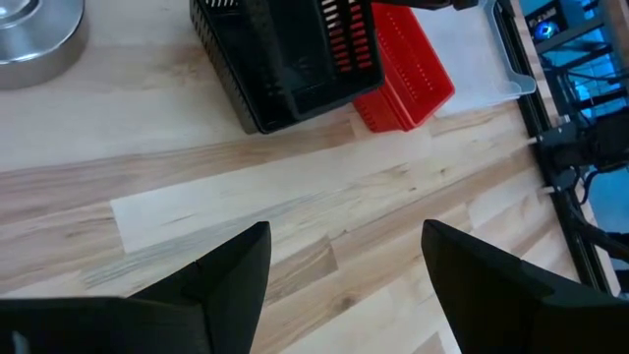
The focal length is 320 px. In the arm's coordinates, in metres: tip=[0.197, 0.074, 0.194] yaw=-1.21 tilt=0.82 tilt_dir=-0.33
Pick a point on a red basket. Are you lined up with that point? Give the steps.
Red basket: pixel (396, 108)
Going straight down, the gripper lands at: (196, 252)
Error right in the picture ≈ 0.187 m
Error up in the picture ≈ 0.157 m
Picture right, in the arm's axes = (cos(yaw), sin(yaw)) = (cos(-1.21), sin(-1.21)) = (0.353, -0.936)
Picture up, in the arm's axes = (-sin(yaw), cos(yaw)) = (0.936, 0.353)
Move = error right · picture right + error up · picture up = 0.187 · (0.353, -0.936) + 0.157 · (0.936, 0.353) = (0.213, -0.120) m
Target = tip + move = (0.197, 0.074) + (0.213, -0.120) = (0.410, -0.046) m
Length of the move = √(0.213² + (-0.120)²) = 0.244 m
Lined up (within 0.02 m)? 0.244 ≥ 0.02, so no
